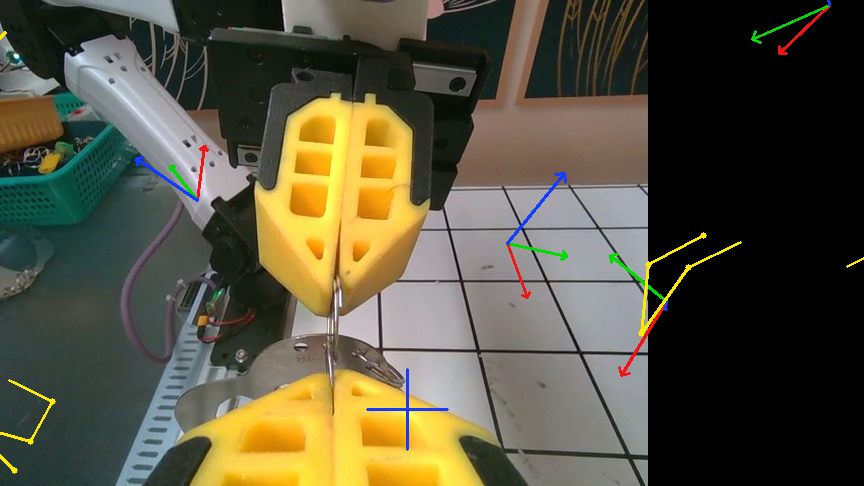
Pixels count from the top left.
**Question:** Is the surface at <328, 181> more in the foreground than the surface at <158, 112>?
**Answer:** Yes.

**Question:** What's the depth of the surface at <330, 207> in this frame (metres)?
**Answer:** About 0.113 m.

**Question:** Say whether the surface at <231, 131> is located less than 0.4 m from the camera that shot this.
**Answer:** Yes.

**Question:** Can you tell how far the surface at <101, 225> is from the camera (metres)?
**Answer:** About 0.630 m.

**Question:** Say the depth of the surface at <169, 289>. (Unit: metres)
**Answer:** About 0.517 m.

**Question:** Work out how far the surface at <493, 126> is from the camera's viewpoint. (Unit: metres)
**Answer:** About 0.641 m.

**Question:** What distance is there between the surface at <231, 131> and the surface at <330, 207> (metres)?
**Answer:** About 0.073 m.

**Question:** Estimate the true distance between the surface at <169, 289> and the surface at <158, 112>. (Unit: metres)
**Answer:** About 0.234 m.

